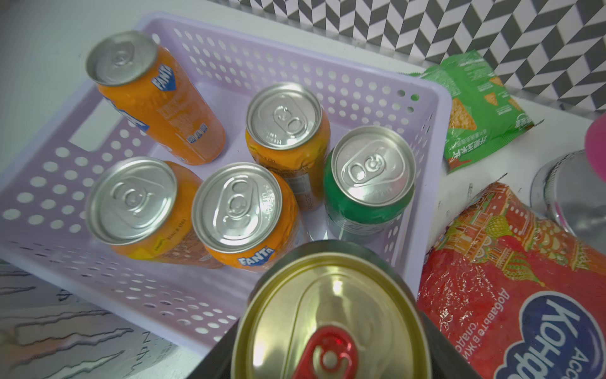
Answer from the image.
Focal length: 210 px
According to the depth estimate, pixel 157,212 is 13.0 cm from the camera.
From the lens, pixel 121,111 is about 17.6 cm away.
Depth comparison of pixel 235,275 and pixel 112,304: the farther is pixel 235,275.
